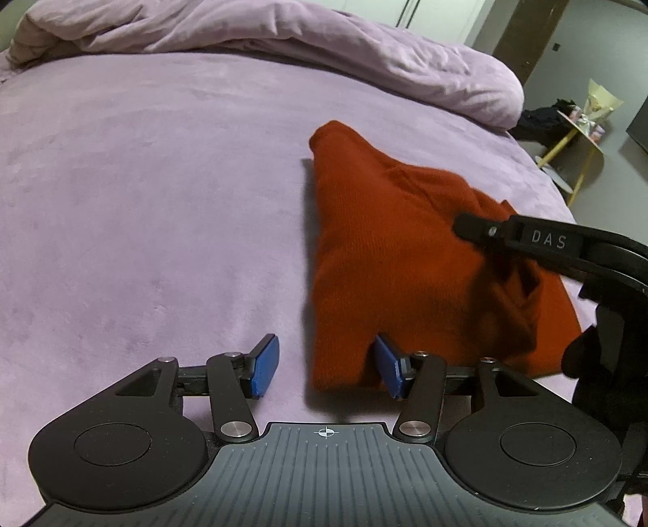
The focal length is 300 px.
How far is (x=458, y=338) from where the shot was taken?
0.554 ft

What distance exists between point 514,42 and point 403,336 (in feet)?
12.104

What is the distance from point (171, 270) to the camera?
19.3cm

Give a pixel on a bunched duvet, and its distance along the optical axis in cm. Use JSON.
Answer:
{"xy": [283, 44], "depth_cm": 56.0}

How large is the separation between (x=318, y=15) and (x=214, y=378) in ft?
2.483

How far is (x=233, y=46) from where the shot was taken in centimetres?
55.2

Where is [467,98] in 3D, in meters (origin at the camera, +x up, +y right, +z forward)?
(0.451, 0.378, 0.646)

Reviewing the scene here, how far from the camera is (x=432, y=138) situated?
0.489m

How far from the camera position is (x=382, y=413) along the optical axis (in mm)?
166

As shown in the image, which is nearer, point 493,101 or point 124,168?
point 124,168

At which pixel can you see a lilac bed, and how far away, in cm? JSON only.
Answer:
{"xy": [141, 202], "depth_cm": 22.3}

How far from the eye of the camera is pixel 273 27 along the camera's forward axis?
516 millimetres

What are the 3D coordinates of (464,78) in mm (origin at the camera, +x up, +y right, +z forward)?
(516, 381, 641)

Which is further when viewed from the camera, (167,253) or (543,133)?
(543,133)

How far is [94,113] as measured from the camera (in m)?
0.288

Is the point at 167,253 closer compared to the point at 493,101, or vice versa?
the point at 167,253

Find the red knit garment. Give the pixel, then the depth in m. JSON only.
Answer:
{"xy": [385, 243], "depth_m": 0.180}

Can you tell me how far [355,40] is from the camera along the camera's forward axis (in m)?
0.540

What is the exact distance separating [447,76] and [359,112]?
39.7cm

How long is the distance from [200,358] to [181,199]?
0.144 meters
